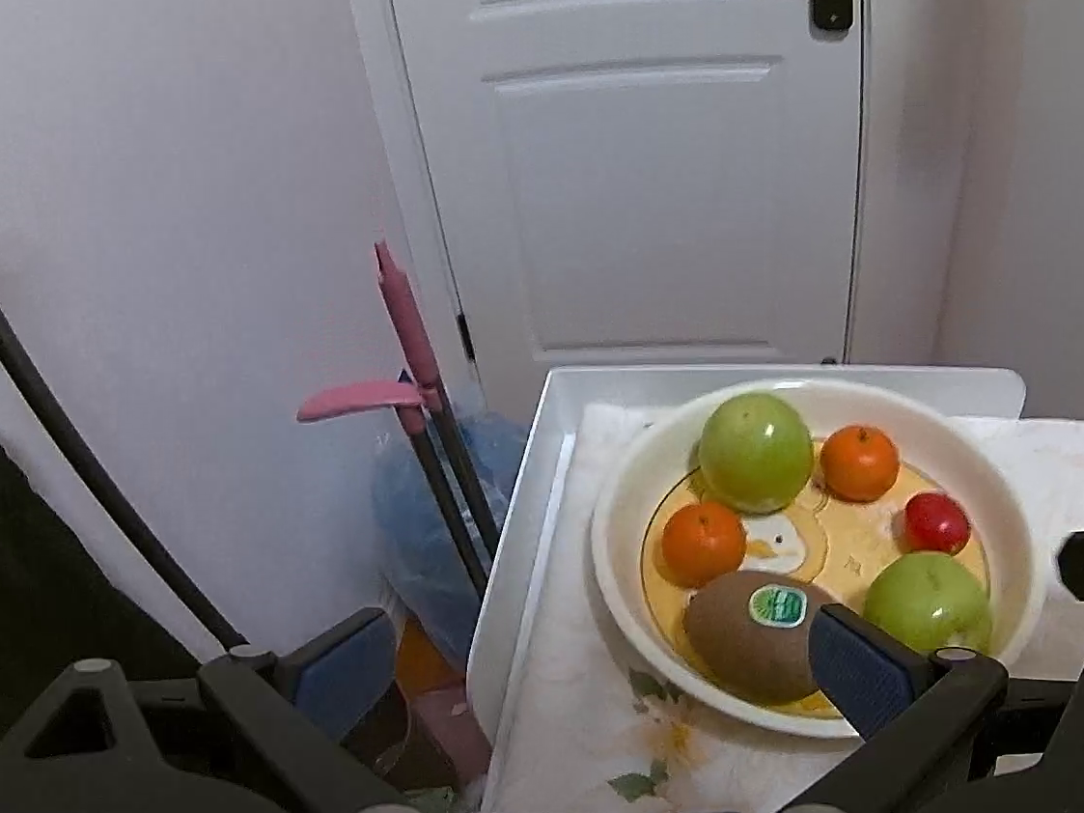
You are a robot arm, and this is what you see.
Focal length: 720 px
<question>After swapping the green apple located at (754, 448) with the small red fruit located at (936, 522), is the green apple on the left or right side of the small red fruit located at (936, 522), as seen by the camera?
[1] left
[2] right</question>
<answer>[2]</answer>
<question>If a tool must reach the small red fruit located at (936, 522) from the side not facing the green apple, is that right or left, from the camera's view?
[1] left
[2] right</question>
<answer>[2]</answer>
